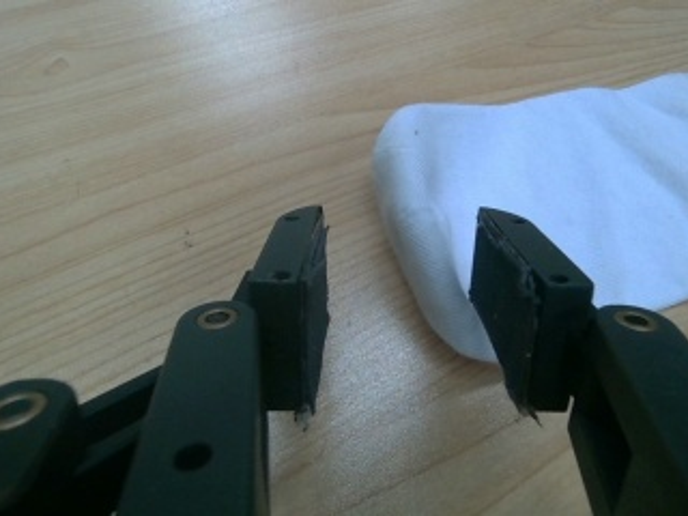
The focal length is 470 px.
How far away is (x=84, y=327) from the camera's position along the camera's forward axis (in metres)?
0.120

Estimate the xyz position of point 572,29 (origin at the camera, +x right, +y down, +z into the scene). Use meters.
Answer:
(0.095, -0.095, 0.187)

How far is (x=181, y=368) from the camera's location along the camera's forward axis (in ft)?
0.214

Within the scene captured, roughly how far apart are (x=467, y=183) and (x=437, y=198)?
1.6 centimetres

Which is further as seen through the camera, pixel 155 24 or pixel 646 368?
pixel 155 24

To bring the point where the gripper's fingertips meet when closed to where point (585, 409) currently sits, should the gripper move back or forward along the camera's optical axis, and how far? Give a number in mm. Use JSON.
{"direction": "back", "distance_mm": 38}

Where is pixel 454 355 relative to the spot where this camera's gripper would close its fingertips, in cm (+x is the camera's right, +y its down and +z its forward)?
(1.2, 2.3, 0.7)

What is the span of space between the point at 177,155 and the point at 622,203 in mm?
140

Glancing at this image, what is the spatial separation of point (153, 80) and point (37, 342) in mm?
95

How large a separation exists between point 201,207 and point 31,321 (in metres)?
0.051

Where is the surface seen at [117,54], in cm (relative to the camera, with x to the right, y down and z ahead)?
(-8.1, -7.3, 17.1)

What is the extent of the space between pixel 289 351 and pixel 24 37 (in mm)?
170

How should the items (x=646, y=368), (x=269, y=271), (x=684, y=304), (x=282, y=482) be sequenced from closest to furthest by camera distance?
(x=646, y=368) → (x=269, y=271) → (x=282, y=482) → (x=684, y=304)

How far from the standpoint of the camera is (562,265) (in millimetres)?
77

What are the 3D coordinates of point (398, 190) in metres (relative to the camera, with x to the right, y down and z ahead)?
(0.014, -0.017, 0.115)

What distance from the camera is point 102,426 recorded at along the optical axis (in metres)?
0.067

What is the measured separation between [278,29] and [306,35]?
0.011m

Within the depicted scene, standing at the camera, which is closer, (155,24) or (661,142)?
(661,142)

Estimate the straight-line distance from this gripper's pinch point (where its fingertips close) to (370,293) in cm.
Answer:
1.9

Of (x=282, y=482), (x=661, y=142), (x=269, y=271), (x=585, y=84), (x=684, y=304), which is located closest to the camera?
(x=269, y=271)

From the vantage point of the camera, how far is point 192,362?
6.6 cm

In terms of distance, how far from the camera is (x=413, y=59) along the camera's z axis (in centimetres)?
17.5

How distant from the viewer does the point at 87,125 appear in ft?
0.503

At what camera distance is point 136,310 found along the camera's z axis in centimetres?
12.3

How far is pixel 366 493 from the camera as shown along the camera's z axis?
10.3 cm

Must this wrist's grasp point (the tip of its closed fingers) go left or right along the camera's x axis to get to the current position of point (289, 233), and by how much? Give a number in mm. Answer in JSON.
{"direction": "left", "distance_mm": 27}

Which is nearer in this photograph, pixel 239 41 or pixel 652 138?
pixel 652 138
